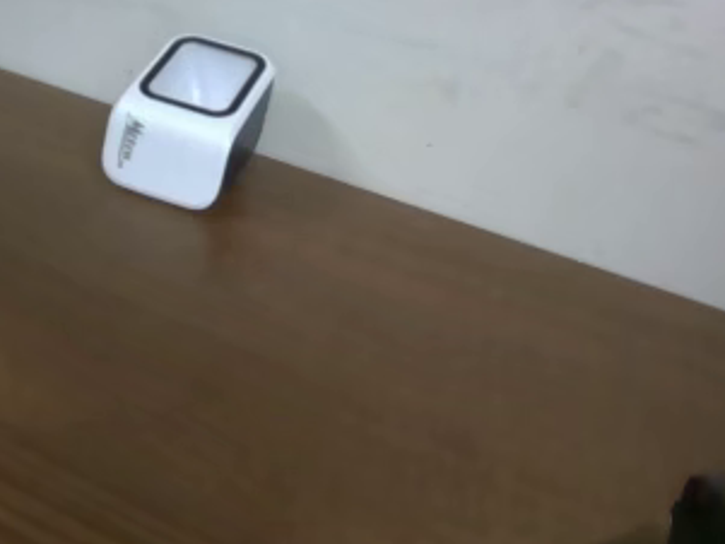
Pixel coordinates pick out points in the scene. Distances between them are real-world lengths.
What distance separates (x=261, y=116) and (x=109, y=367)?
0.283 metres

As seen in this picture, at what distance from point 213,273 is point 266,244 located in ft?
0.198

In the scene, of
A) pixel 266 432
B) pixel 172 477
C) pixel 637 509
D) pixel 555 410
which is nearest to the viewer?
pixel 172 477

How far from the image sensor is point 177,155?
0.520 m

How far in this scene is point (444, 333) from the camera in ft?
1.602

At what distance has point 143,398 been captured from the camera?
14.42 inches

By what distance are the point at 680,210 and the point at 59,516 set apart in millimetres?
483

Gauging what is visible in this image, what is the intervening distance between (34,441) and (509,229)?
1.374 ft

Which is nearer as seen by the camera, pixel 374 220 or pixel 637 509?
pixel 637 509

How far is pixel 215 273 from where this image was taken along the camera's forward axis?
47.6 cm

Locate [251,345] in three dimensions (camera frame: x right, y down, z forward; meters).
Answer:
(-0.061, 0.040, 0.426)

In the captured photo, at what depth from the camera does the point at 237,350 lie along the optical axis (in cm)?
41.7

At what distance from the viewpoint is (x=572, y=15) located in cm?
55.9

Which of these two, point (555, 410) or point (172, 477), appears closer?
point (172, 477)

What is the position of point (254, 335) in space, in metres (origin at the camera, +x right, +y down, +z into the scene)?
(-0.061, 0.035, 0.432)

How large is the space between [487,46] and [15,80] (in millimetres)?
409

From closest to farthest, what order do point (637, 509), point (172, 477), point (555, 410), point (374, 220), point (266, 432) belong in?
point (172, 477) → point (266, 432) → point (637, 509) → point (555, 410) → point (374, 220)

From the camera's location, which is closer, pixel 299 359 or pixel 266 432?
pixel 266 432

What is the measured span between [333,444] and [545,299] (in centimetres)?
24.0

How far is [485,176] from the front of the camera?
625 millimetres

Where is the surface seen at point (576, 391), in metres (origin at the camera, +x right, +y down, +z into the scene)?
(0.121, 0.068, 0.472)

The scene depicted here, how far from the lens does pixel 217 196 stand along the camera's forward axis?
539 millimetres

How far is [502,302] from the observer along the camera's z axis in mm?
542
